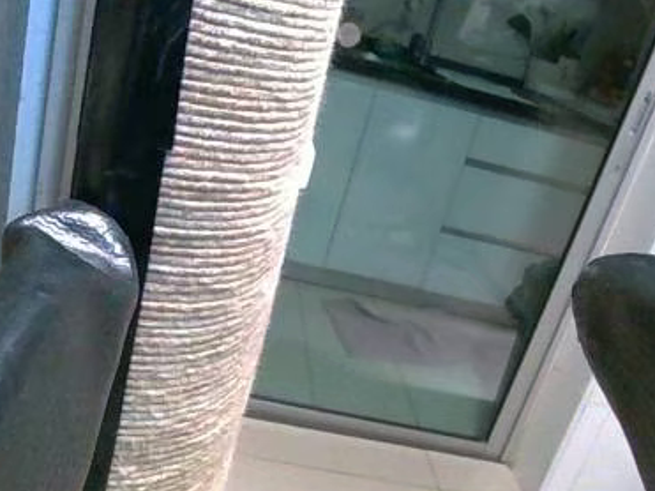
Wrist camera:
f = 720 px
- Roughly how far is the cloth near (248,191) from pixel (163,327) in the actual scene? Reply in plain English.
- About 0.02 meters, straight-line.
- how far apart pixel (233,103) and pixel (110,412)
Reply in plain English.
- Approximately 0.05 meters.
- When you look at this photo, can you tell me which of the two, pixel (233,103) or pixel (583,442), is positioned farther away from the camera that took it? Reply in plain English.
- Looks like pixel (583,442).
- Compute the depth of the cloth near (248,191) in camera coordinates. Reply in plain English.
- That's 0.11 meters.
- Could you work out the distance between pixel (161,136) and pixel (64,207)? Reply in plain English.
- Roughly 0.02 meters.
- Estimate how far from the lens pixel (163,327) is. Reply in plain English.
- Pixel (163,327) sits about 0.11 meters away.
